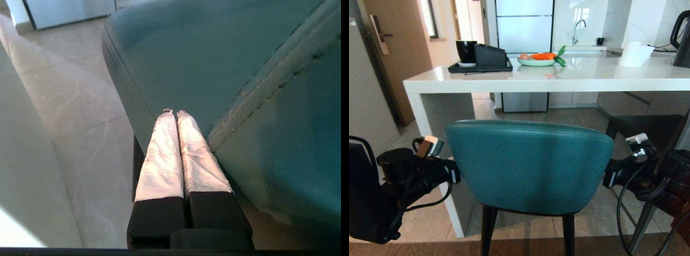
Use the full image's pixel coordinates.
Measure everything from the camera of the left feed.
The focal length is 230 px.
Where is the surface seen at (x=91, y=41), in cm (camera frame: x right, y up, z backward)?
(-55.5, 60.6, -159.6)

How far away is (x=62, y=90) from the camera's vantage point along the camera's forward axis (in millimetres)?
1207

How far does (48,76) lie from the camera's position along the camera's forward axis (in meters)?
1.29

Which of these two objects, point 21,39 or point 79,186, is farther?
point 21,39

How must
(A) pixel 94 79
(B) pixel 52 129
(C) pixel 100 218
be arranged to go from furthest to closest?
(A) pixel 94 79
(B) pixel 52 129
(C) pixel 100 218

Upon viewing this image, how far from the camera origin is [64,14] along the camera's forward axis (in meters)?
1.66

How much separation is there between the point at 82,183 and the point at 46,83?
72.2 cm

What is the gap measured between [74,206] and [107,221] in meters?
0.13

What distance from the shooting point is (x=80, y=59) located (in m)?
1.44

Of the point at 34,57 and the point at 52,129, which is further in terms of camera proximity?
the point at 34,57

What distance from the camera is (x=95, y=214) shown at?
743 millimetres

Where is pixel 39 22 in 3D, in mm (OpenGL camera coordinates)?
(-951, 761, -1610)

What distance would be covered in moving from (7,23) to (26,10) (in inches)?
9.43

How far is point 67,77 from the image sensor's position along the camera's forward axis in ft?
4.25

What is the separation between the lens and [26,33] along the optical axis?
159.3 centimetres

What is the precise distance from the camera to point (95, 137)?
3.234 ft

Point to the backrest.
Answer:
(319, 142)

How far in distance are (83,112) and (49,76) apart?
0.42 metres
